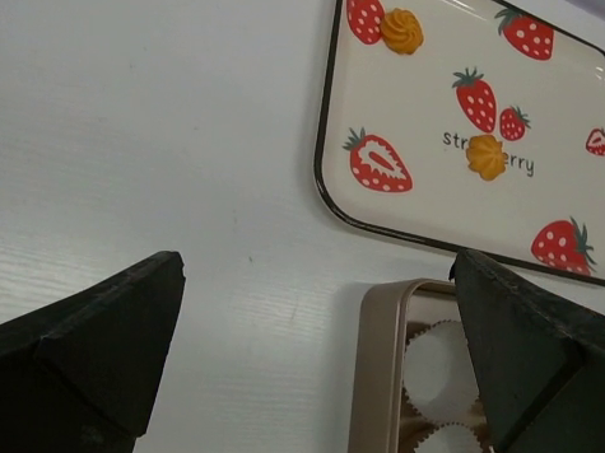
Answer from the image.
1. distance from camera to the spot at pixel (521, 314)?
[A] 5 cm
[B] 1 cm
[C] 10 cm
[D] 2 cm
C
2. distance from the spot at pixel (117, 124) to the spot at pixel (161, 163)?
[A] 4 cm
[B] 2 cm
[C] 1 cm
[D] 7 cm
A
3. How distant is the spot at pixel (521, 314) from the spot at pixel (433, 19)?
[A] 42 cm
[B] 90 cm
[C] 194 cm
A
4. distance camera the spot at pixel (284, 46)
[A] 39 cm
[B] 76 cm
A
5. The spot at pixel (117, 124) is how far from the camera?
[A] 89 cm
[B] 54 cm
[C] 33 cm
C
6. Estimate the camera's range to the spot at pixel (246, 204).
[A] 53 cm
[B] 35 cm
B
